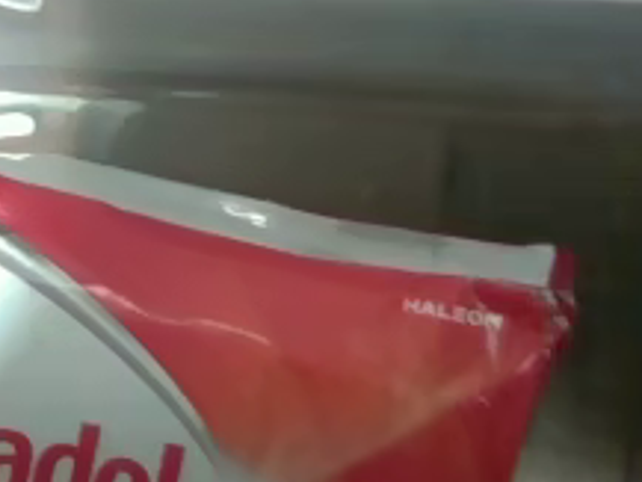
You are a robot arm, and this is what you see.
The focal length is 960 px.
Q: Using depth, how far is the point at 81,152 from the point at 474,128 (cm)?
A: About 5.4 centimeters apart.
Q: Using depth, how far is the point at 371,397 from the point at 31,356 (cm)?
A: About 3.4 centimeters apart.
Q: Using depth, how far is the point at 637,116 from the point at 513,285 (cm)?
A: About 4.1 centimeters apart.
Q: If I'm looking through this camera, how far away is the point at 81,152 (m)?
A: Roughly 0.135 meters.
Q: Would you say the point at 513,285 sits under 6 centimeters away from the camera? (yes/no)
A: No
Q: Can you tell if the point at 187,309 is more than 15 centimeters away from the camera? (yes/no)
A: No
